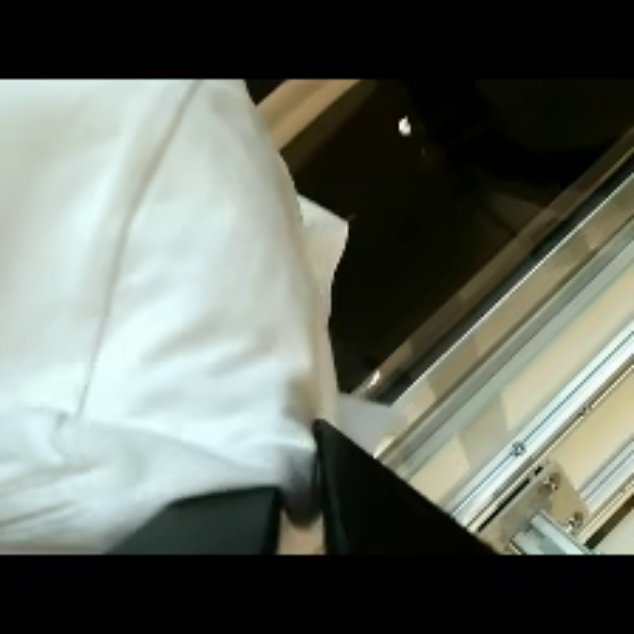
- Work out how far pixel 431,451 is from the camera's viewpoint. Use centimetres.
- 43.7 centimetres.
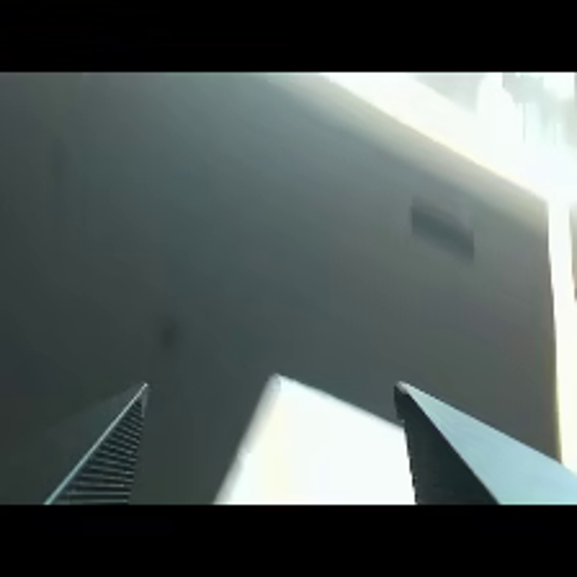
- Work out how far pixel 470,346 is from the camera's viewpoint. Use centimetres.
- 56.4 centimetres.
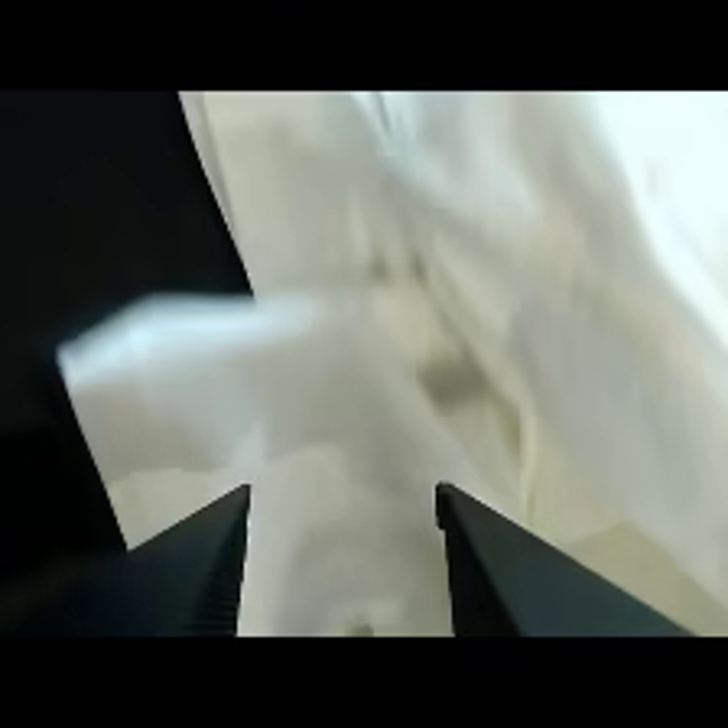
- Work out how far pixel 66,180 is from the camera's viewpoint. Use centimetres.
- 20.5 centimetres.
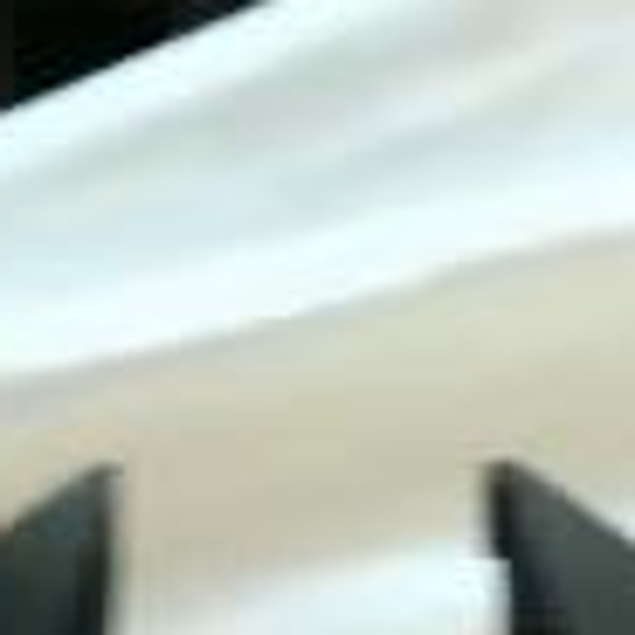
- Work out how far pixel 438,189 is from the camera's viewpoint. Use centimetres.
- 26.0 centimetres.
